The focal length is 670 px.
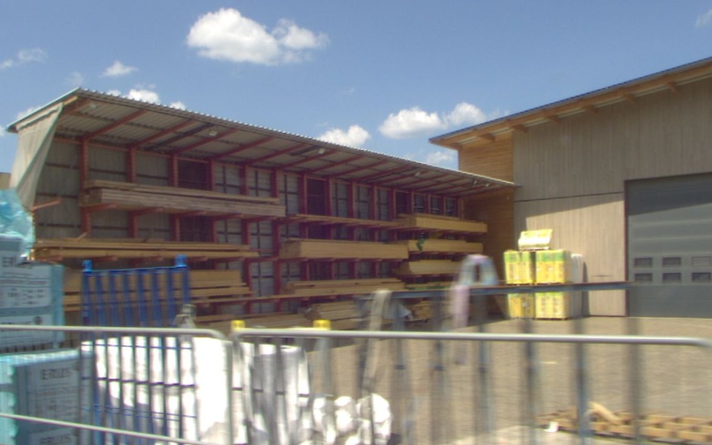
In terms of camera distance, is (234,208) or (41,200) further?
(234,208)

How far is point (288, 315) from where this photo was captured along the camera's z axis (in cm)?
2112

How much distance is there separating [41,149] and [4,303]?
7724 mm

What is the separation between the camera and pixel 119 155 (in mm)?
17364

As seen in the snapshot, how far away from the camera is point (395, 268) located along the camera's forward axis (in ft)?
89.9

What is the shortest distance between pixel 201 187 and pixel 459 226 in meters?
13.4

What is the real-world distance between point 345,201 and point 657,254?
43.3 feet

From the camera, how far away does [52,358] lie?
665 cm

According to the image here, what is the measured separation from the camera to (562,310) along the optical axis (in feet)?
89.9

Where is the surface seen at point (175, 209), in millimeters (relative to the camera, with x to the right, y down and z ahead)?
(-4805, -331, 17495)

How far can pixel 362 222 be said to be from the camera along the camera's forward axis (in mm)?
24364

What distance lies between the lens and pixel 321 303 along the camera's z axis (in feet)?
73.7

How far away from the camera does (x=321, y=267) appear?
23932mm

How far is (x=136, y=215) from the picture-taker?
17317mm

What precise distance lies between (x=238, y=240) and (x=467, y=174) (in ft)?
51.2

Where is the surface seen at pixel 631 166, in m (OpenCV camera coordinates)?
(11.25, -2.13, 28.85)

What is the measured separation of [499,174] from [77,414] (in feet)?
90.1

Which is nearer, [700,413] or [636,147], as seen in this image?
[700,413]

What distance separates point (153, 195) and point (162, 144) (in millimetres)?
1834

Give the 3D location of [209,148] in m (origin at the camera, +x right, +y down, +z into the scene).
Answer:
(-4.19, -2.01, 18.94)

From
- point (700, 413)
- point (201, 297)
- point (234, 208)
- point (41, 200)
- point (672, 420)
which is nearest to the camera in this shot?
point (672, 420)

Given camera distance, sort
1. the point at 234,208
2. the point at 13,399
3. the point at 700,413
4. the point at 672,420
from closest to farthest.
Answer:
the point at 13,399
the point at 672,420
the point at 700,413
the point at 234,208

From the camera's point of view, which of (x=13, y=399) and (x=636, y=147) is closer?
(x=13, y=399)
